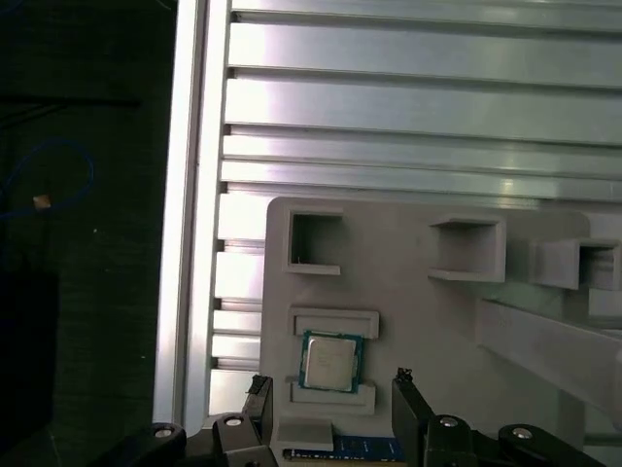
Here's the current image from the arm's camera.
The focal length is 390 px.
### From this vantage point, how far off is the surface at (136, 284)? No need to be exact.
Approx. 43 in

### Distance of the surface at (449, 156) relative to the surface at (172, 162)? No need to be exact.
Approx. 8 in

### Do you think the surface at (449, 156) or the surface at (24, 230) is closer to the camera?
The surface at (449, 156)

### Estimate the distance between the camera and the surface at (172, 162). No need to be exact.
Approx. 10 in

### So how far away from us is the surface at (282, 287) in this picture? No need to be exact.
Approx. 10 in

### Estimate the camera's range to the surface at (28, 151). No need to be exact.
Approx. 44 in

